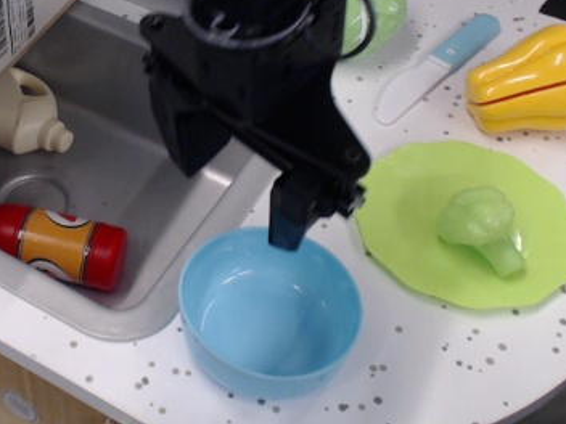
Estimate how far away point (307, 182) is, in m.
0.330
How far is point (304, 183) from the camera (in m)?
0.330
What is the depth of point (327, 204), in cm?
33.7
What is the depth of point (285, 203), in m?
0.339
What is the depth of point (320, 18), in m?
0.315
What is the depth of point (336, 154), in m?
0.318
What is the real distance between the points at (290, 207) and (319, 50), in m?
0.055
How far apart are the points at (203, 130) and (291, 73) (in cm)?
7.3
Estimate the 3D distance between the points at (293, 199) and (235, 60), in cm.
5.6
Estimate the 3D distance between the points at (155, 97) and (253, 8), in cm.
9.0
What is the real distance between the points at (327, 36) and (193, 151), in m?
0.088
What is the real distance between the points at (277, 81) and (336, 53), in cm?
3.4
